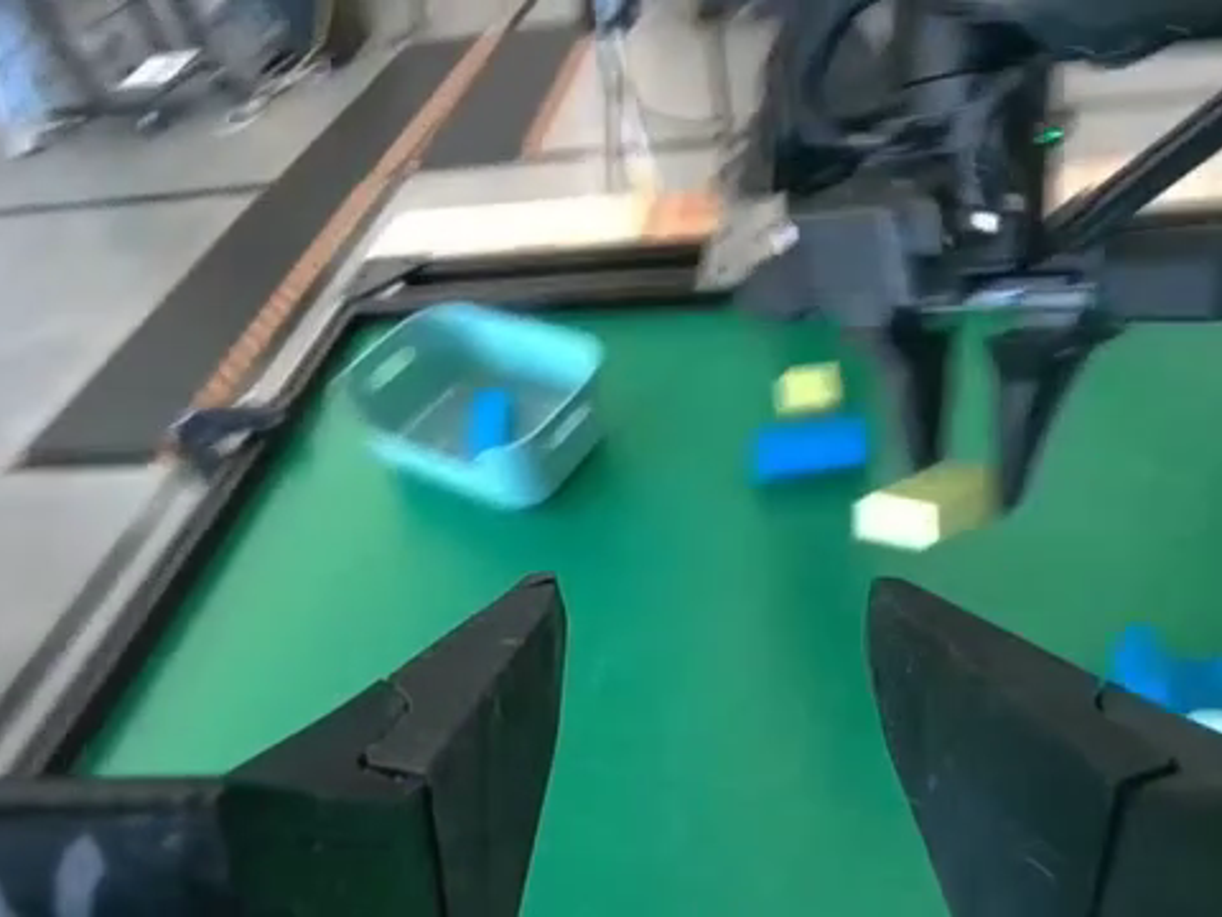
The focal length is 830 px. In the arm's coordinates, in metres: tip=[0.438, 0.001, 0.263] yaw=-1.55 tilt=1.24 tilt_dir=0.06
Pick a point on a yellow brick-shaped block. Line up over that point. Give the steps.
Yellow brick-shaped block: at (938, 500)
Spot straight below the gripper: below the image
Gap right in the image: about 0.077 m
Gap up in the image: about 0.143 m
Image right, in the arm's axes = (cos(yaw), sin(yaw)) = (cos(-1.55), sin(-1.55)) = (0.021, -1.000)
Image up, in the arm's axes = (-sin(yaw), cos(yaw)) = (1.000, 0.021)
Move = gap right * image right + gap up * image up = 0.077 * (0.021, -1.000) + 0.143 * (1.000, 0.021) = (0.145, -0.074) m
Goal = tip + move = (0.438, 0.001) + (0.145, -0.074) = (0.583, -0.073) m
Distance to move = sqrt(0.145^2 + (-0.074)^2) = 0.163 m
Lined up before moving (within 0.02 m)? 0.163 >= 0.02, so no
